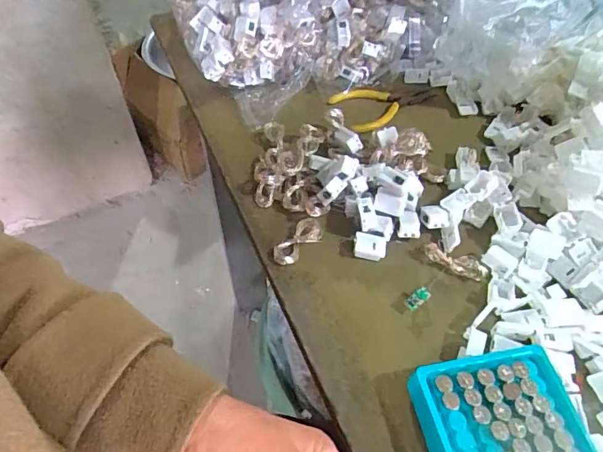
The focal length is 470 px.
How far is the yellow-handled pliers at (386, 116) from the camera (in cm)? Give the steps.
Edge pixels: (329, 97), (432, 97)
True size parallel to the image plane ≈ 11.4 cm
Size in the image = 432 - 329 = 103 px
Depth = focal length * true size / size in the image = 470 * 11.4 / 103 = 52.0 cm
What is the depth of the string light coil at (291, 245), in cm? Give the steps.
Edge pixels: (318, 221), (276, 263)
True size parallel to the image plane ≈ 5.1 cm
Size in the image = sqrt((318 - 276)^2 + (263 - 221)^2) = 59 px
Depth = focal length * true size / size in the image = 470 * 5.1 / 59 = 40.6 cm
